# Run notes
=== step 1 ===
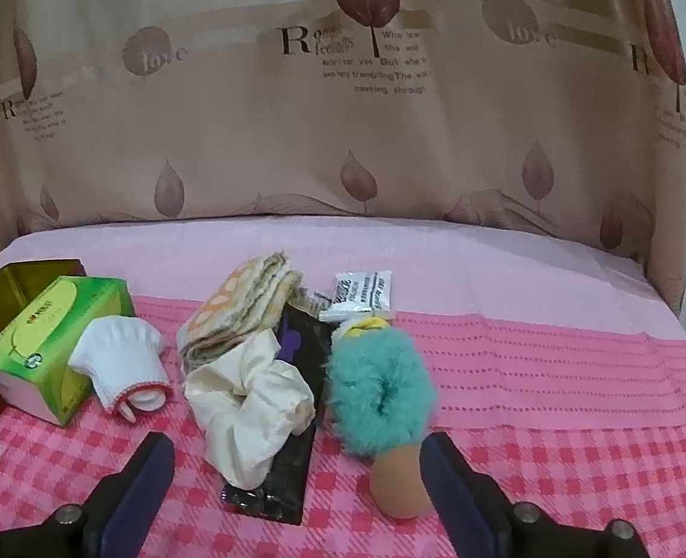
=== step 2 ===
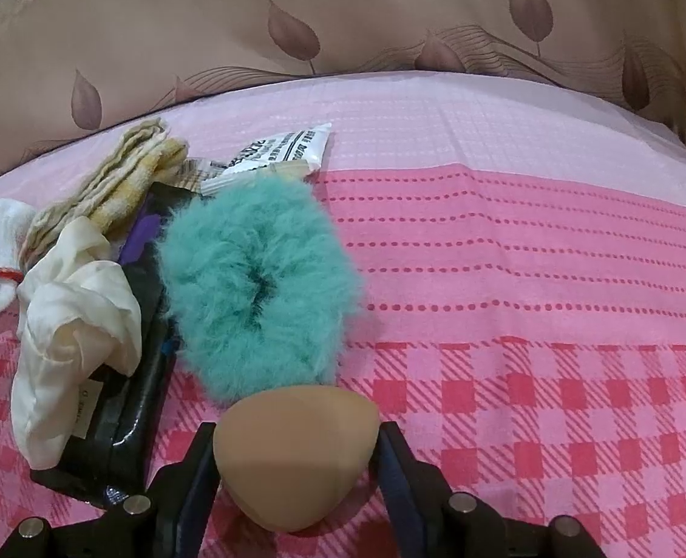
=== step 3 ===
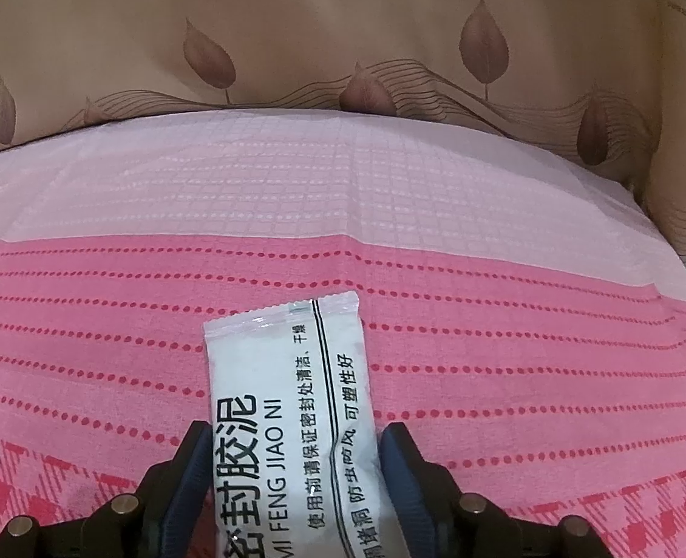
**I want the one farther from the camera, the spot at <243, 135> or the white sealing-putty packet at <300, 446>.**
The spot at <243, 135>.

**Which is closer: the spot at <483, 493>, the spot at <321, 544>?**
The spot at <321, 544>.

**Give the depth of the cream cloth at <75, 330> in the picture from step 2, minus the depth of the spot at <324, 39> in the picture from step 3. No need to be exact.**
-8 in.

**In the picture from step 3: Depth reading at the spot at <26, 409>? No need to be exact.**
4 in.

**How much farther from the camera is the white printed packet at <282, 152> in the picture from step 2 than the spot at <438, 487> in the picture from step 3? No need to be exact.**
6 in.

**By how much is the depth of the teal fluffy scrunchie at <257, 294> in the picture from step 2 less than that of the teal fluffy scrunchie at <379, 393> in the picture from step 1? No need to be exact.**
4 in.

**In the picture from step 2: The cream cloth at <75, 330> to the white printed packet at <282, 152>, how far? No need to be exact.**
7 in.

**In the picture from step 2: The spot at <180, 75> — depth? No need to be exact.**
14 in.

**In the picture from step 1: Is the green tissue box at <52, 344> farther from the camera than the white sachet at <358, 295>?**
No.

